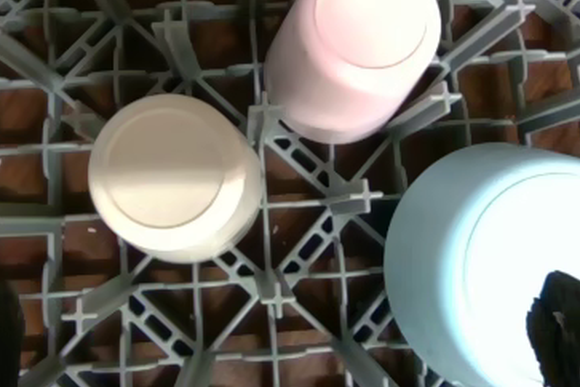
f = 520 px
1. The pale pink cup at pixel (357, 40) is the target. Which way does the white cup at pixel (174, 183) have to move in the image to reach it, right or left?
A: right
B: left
A
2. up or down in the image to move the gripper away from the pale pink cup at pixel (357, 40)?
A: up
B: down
B
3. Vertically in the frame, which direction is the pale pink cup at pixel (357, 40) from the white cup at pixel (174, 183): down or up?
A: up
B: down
A
